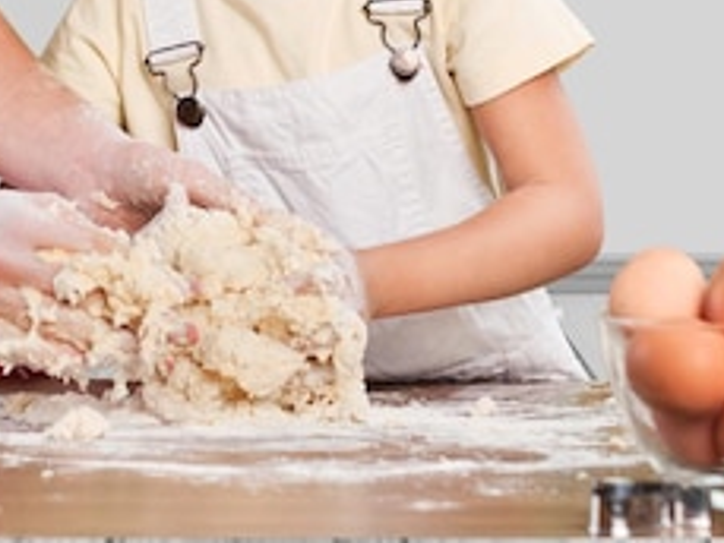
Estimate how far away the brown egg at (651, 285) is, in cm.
223.0
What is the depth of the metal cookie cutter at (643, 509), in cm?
215.4
